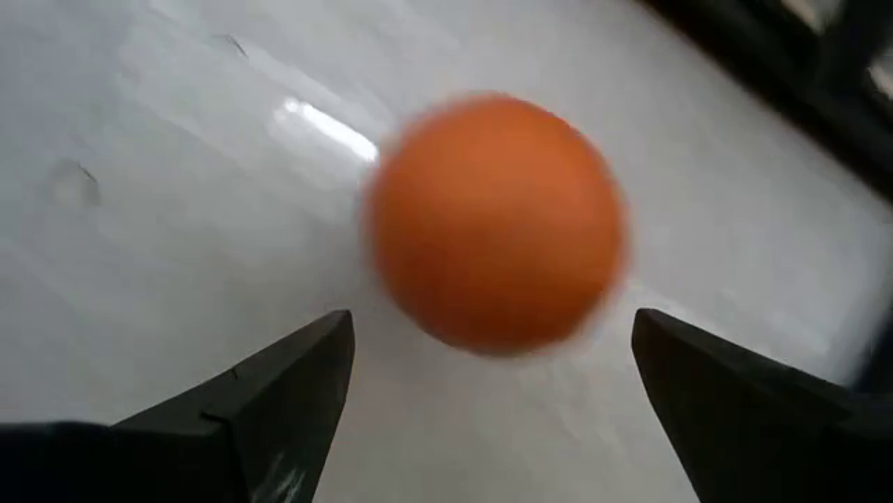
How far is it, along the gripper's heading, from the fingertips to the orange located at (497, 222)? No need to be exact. 0.01 m forward.
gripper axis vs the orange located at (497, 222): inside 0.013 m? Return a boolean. false
